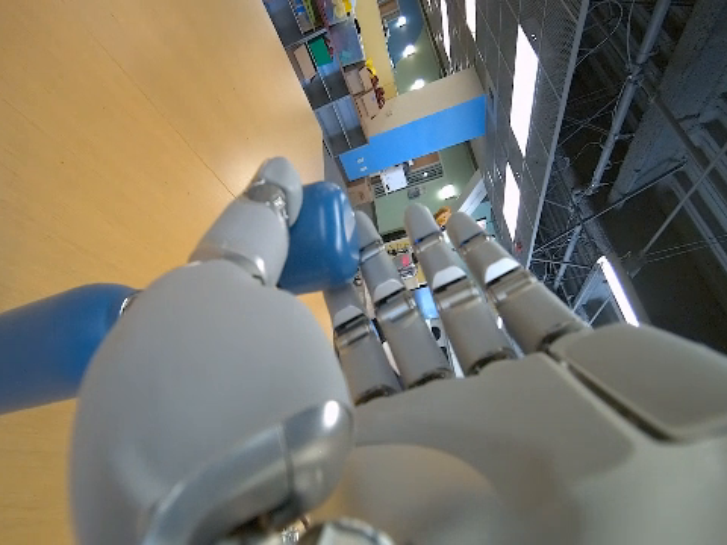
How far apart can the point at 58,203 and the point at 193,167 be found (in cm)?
28.5

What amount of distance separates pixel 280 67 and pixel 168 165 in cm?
89.0

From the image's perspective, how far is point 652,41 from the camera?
10.271 feet

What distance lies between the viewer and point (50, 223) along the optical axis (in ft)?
1.168

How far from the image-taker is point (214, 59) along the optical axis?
2.622 feet

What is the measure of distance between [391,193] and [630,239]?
3.203 meters

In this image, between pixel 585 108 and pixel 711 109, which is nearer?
pixel 711 109

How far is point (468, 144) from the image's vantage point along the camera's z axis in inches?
215.72

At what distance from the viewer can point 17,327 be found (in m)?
0.191

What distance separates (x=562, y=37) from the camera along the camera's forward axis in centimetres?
302.4

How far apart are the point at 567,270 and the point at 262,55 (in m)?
4.949

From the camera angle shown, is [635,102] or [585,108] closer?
[635,102]

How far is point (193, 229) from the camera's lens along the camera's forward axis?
1.940ft

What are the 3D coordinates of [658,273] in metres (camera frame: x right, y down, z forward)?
(3.142, 0.019, 3.799)

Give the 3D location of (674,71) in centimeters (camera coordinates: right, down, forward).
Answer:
(269.1, -159.2, 317.1)

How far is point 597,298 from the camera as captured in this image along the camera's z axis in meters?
4.459

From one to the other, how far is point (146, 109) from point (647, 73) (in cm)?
435.4

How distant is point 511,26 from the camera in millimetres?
3856

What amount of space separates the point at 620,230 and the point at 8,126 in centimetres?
500.0

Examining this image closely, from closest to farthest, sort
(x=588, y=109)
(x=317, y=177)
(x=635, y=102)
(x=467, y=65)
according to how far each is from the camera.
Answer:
(x=317, y=177)
(x=635, y=102)
(x=588, y=109)
(x=467, y=65)

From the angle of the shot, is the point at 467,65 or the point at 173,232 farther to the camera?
the point at 467,65

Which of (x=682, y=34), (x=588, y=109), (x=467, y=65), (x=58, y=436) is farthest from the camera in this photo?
(x=467, y=65)

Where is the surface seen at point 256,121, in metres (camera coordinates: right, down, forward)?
(-0.306, -0.392, 0.960)
